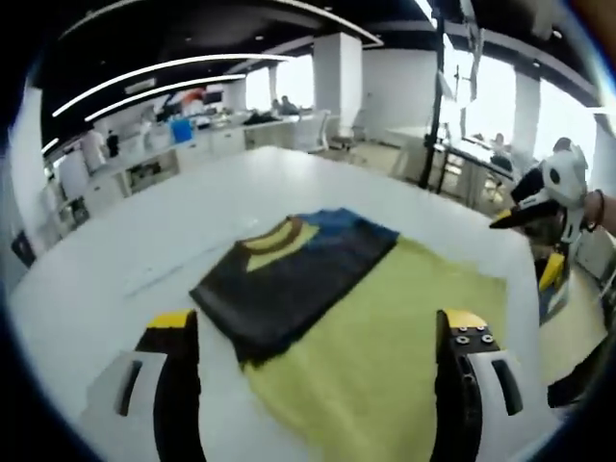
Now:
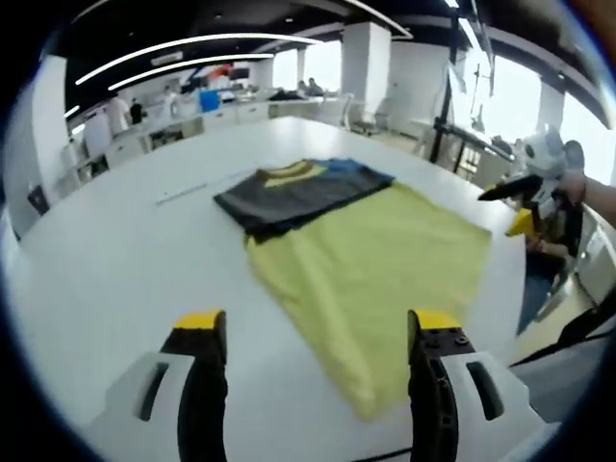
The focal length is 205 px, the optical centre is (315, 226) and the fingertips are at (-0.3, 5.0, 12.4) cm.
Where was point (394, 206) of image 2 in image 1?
[403, 274]
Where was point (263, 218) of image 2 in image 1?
[256, 339]
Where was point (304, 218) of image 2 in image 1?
[306, 324]
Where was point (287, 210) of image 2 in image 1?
[282, 312]
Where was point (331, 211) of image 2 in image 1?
[336, 303]
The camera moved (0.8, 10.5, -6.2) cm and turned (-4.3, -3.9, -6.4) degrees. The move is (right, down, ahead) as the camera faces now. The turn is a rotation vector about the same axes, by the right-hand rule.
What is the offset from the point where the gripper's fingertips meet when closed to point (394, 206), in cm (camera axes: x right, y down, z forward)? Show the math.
Same point in image 1: (403, 274)
Lens distortion: too large to triangulate
Estimated depth ≈ 33.3 cm
Right of the camera ≈ 13.5 cm
Down from the camera ≈ -3.5 cm
From the fingertips = (right, down, depth) − fingertips = (13.5, -3.5, 33.3) − (-0.3, 5.0, 12.4) = (13.8, -8.5, 20.9) cm
Between the fingers? no
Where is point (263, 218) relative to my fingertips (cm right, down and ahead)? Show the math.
Same point in image 1: (256, 339)
Lens distortion: too large to triangulate
Estimated depth ≈ 27.0 cm
Right of the camera ≈ -7.1 cm
Down from the camera ≈ -1.1 cm
From the fingertips = (right, down, depth) − fingertips = (-7.1, -1.1, 27.0) − (-0.3, 5.0, 12.4) = (-6.8, -6.1, 14.6) cm
Between the fingers? no
